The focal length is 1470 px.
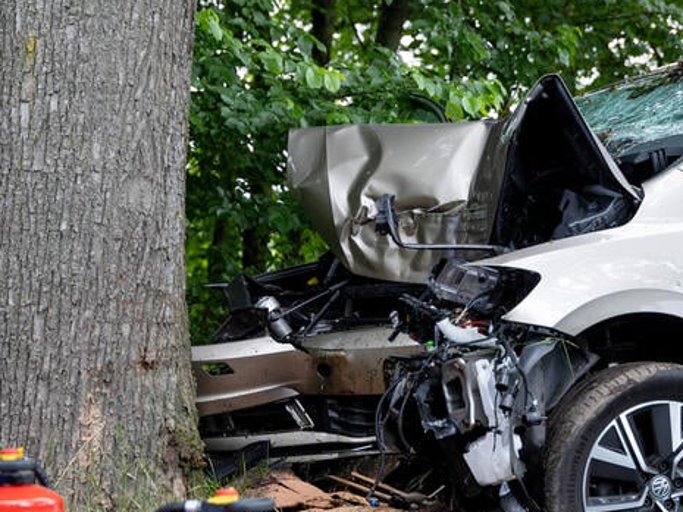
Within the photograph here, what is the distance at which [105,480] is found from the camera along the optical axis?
513cm

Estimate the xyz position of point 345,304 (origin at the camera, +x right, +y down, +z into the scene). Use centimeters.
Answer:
(2, 22, 670)

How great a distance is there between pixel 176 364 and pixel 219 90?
403 centimetres

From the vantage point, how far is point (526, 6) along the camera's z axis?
12.6m

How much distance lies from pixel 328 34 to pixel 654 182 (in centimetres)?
797

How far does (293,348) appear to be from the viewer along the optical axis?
20.8 ft

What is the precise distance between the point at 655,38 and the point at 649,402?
8.17 m

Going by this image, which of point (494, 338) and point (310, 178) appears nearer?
point (494, 338)

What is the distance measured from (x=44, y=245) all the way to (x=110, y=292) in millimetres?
289

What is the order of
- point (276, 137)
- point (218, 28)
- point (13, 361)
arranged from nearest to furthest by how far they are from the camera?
1. point (13, 361)
2. point (218, 28)
3. point (276, 137)

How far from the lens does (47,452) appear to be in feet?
16.7

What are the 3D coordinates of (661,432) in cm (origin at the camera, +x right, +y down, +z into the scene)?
(114, 63, 526)

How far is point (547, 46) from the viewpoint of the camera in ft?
36.6

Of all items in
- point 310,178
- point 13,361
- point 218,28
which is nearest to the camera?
point 13,361

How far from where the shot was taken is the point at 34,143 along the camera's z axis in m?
5.22

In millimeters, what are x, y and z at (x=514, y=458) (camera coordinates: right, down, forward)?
(598, 700, 5066)

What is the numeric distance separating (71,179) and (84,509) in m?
1.17

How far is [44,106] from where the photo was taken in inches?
206

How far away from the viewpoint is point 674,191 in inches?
221

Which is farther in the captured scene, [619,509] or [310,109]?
[310,109]

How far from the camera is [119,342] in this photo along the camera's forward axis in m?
5.25

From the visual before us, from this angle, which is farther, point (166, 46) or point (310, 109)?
point (310, 109)

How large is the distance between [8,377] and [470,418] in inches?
63.9
